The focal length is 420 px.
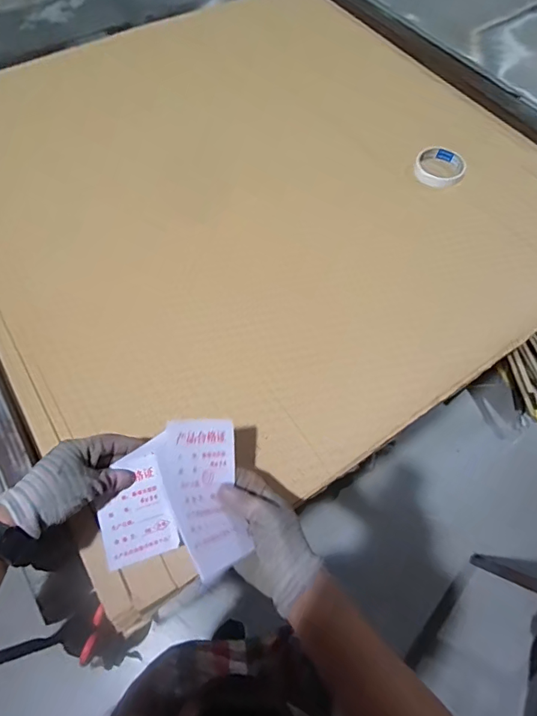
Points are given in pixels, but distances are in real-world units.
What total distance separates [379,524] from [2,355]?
115.7cm

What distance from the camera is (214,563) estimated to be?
38.6cm

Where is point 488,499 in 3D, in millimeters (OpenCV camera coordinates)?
(694, 446, 1334)

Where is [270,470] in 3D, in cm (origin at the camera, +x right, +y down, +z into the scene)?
(0.3, 14.1, 52.9)

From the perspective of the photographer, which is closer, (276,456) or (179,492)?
(179,492)

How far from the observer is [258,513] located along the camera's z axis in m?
0.414

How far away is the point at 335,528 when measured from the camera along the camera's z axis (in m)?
1.339

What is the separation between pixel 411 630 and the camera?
3.955 ft

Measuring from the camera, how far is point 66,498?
0.409 m

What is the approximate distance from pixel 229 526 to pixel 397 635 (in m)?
1.074

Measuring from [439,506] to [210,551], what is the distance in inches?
44.78

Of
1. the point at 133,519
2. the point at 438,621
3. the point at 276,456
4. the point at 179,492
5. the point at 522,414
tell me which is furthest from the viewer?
the point at 522,414

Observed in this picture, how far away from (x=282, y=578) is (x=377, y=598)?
40.50 inches

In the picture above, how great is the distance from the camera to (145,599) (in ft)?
1.527

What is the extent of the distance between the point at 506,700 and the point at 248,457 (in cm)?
121.3

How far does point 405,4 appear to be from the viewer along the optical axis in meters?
1.173

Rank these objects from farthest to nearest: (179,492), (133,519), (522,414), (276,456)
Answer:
(522,414) → (276,456) → (133,519) → (179,492)

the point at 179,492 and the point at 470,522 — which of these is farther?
the point at 470,522

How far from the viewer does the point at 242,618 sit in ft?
3.902

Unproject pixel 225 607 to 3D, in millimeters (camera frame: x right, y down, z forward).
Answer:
(-122, 707, 1198)

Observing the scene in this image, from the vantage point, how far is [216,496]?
17.07 inches

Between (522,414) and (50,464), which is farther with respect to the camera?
(522,414)

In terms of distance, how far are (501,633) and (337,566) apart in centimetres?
48.1
